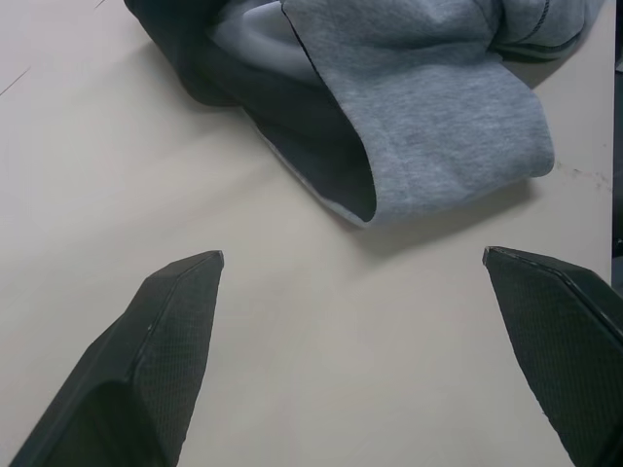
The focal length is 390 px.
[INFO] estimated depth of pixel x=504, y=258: 0.092 metres.
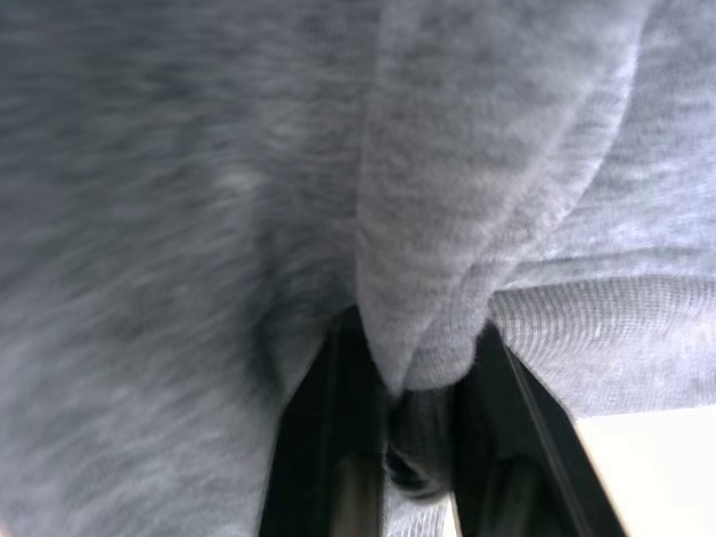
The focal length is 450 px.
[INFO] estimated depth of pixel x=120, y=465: 0.074 metres.
